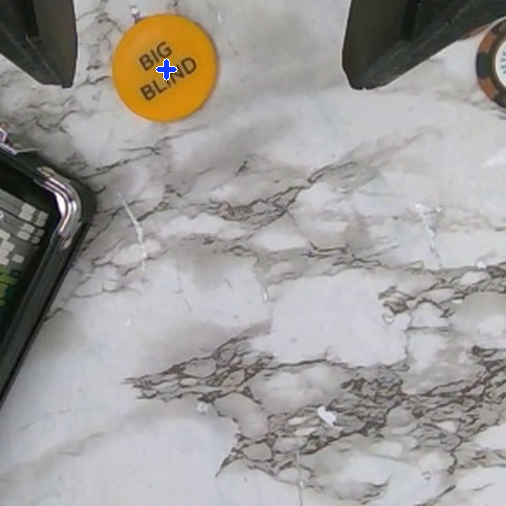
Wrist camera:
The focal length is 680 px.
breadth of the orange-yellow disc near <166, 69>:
5.0cm
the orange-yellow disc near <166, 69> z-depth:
30.6cm
